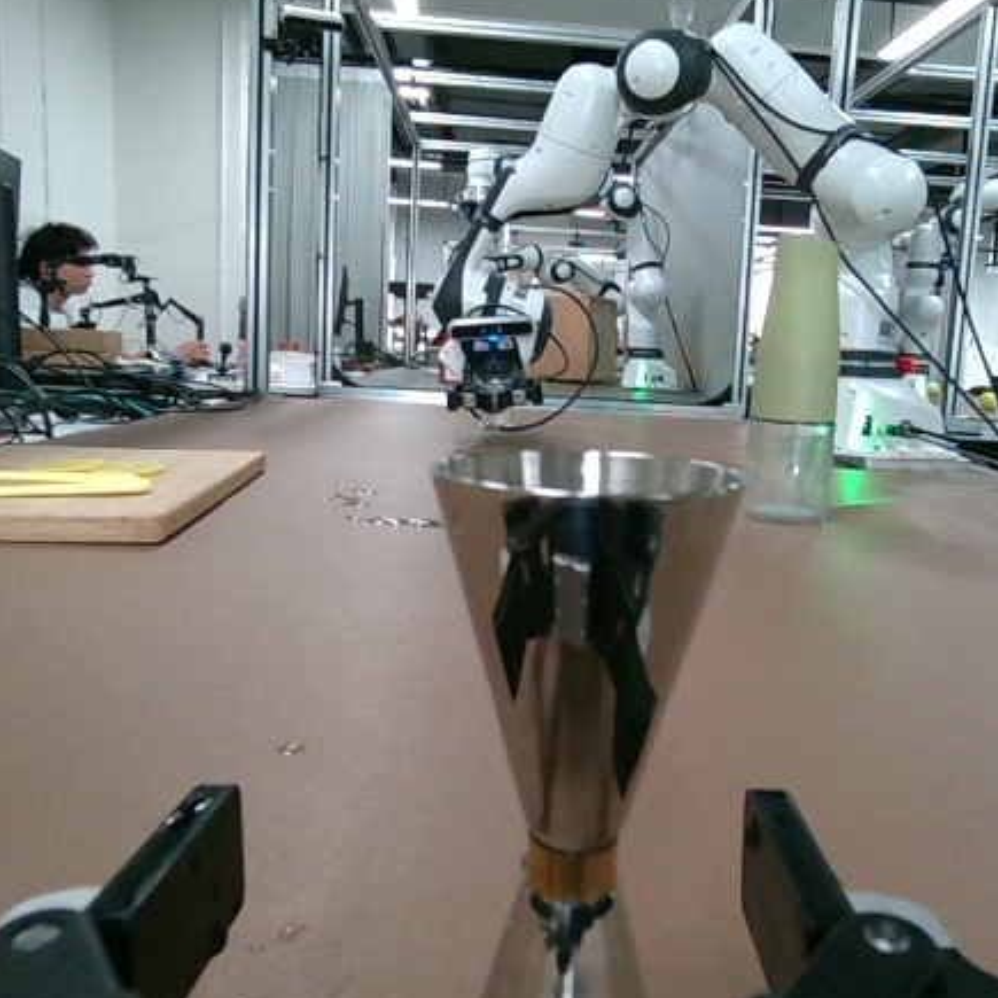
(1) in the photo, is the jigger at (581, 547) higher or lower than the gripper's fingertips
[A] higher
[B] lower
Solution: [A]
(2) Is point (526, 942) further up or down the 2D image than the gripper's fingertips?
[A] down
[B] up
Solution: [A]
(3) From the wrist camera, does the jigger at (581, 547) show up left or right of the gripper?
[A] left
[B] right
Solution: [B]
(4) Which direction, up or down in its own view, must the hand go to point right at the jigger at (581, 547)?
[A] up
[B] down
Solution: [A]
